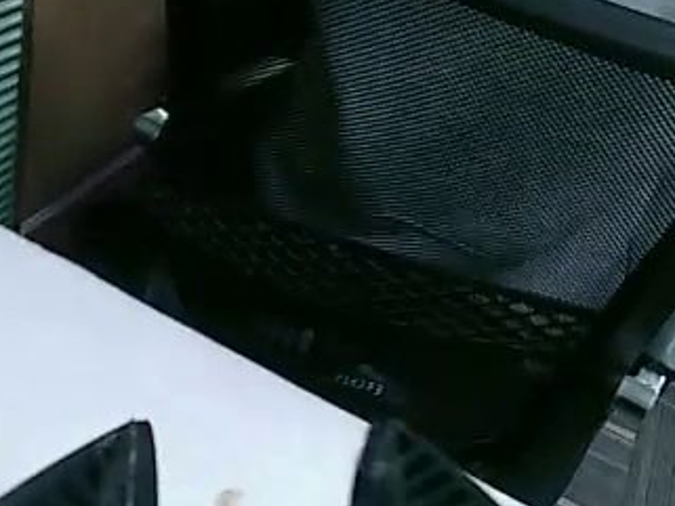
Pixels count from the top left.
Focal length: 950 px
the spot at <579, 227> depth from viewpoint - 72.3 centimeters
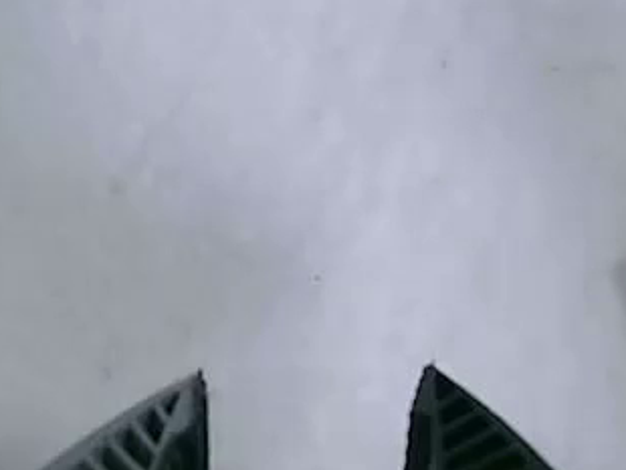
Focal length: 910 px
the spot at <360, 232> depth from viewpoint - 17.2 centimeters
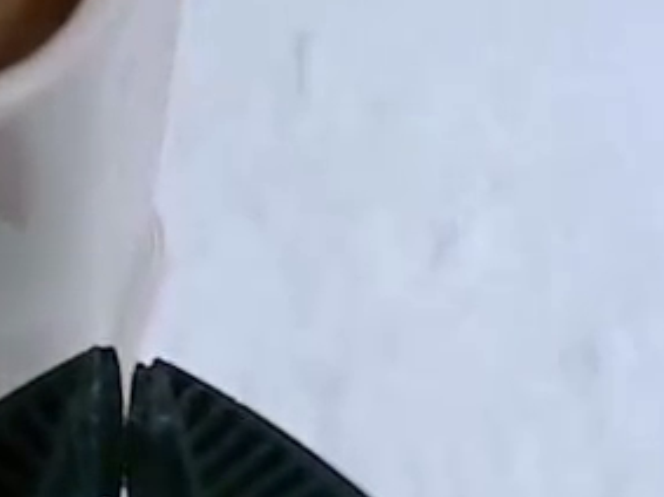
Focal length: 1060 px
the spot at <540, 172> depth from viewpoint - 27.9 centimeters
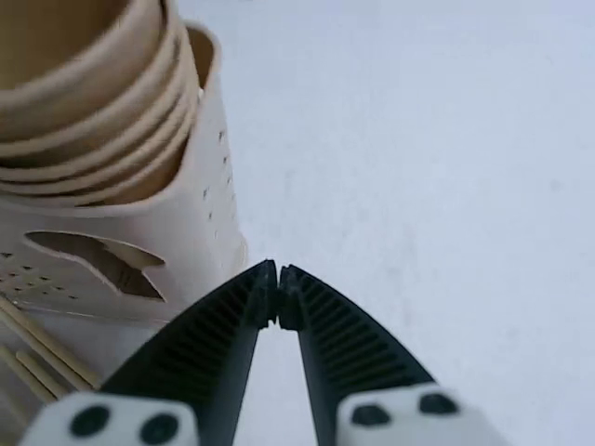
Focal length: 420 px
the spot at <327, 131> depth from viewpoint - 35.7 centimeters
